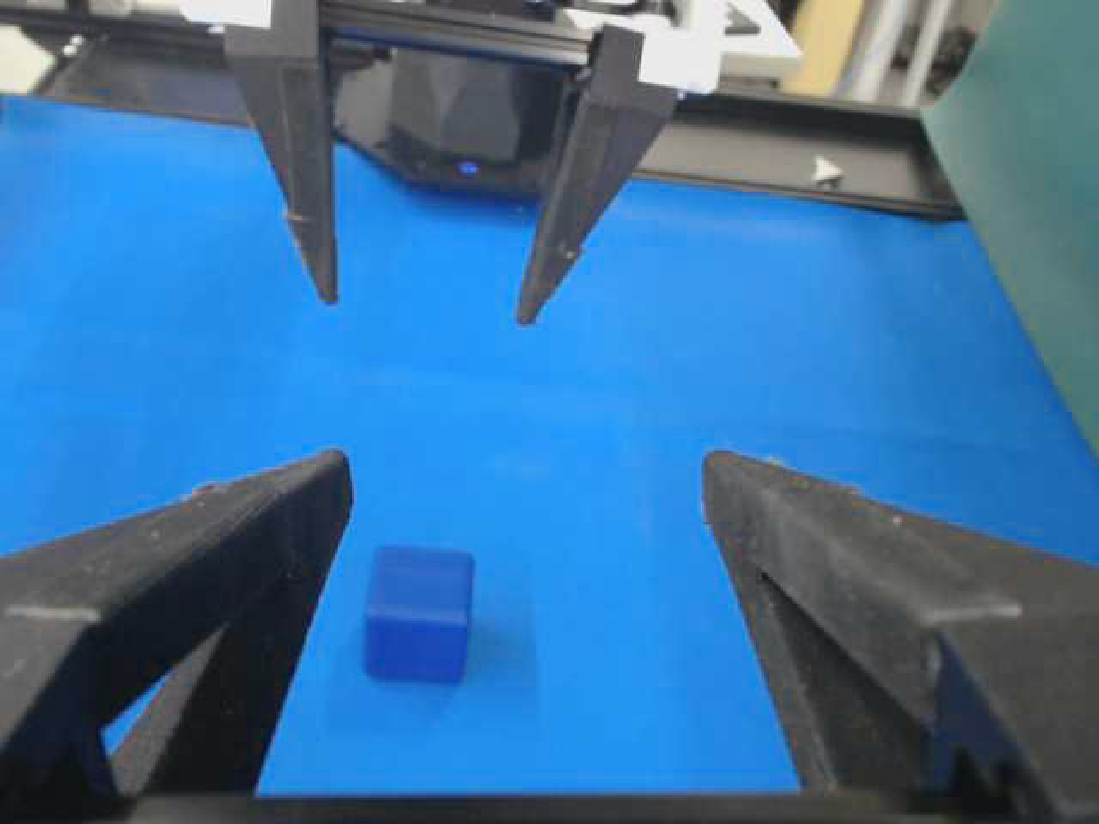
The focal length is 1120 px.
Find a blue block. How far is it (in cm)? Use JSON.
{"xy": [421, 587], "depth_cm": 42.8}
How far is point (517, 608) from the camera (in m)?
0.48
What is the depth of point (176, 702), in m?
0.12
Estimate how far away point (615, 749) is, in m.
0.44
